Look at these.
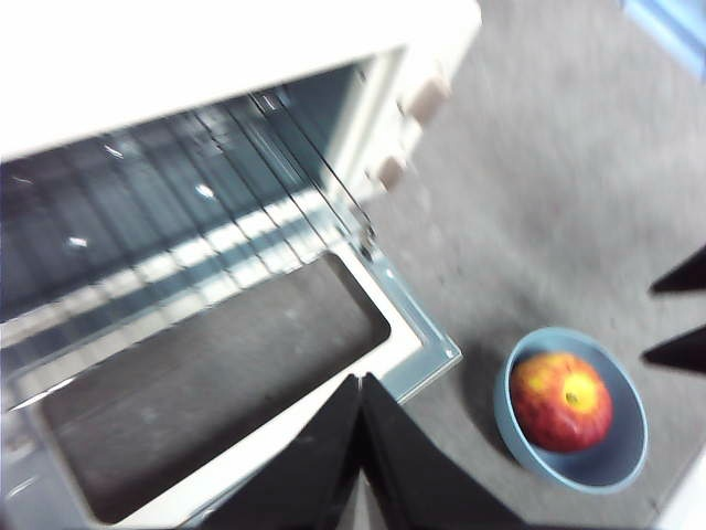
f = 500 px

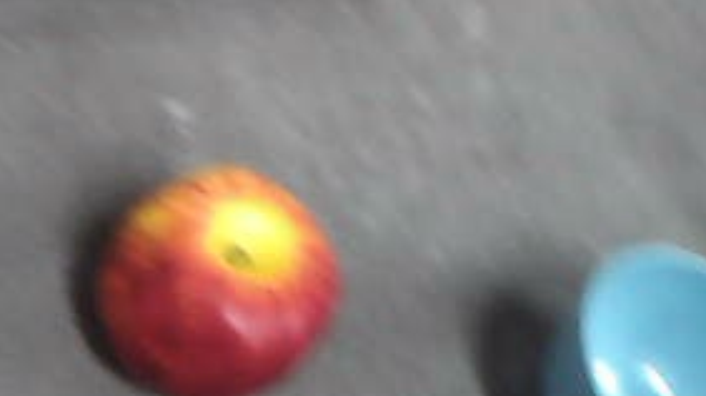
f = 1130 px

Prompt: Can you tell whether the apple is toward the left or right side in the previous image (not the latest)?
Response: right

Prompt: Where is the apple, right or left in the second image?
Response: left

